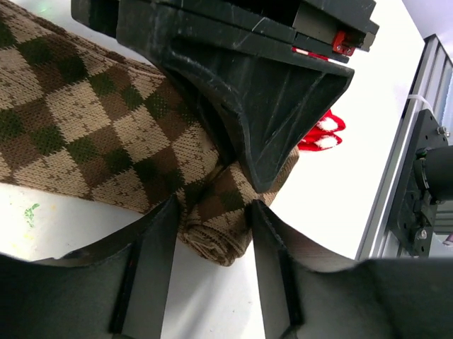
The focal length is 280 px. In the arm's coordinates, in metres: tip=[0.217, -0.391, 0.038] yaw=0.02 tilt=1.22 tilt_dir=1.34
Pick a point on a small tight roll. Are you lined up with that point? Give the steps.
Small tight roll: pixel (216, 236)
Where the gripper would land if lowered vertically: (214, 204)
Offset right in the picture ≈ 0.000 m
Offset up in the picture ≈ -0.017 m
Picture right, in the arm's axes = (cos(yaw), sin(yaw)) = (cos(0.02), sin(0.02)) = (1.000, 0.020)
Picture up, in the arm's axes = (-sin(yaw), cos(yaw)) = (-0.020, 1.000)
Move = offset right × picture right + offset up × picture up = 0.000 × (1.000, 0.020) + (-0.017) × (-0.020, 1.000) = (0.000, -0.017) m
Target = tip + move = (0.217, -0.391) + (0.000, -0.017) = (0.217, -0.408) m
Distance to move = √(0.000² + (-0.017)²) = 0.017 m
Lined up (within 0.02 m)? 0.017 < 0.02, so yes
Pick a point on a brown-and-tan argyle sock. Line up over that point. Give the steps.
Brown-and-tan argyle sock: pixel (106, 127)
Where the gripper would land if lowered vertically: (214, 204)
Offset right in the picture ≈ -0.056 m
Offset up in the picture ≈ 0.036 m
Picture right, in the arm's axes = (cos(yaw), sin(yaw)) = (cos(0.02), sin(0.02)) = (1.000, 0.020)
Picture up, in the arm's axes = (-sin(yaw), cos(yaw)) = (-0.020, 1.000)
Move = offset right × picture right + offset up × picture up = -0.056 × (1.000, 0.020) + 0.036 × (-0.020, 1.000) = (-0.057, 0.035) m
Target = tip + move = (0.217, -0.391) + (-0.057, 0.035) = (0.160, -0.356) m
Distance to move = √((-0.057)² + 0.035²) = 0.067 m
Lined up to begin with (within 0.02 m)? 0.067 ≥ 0.02, so no
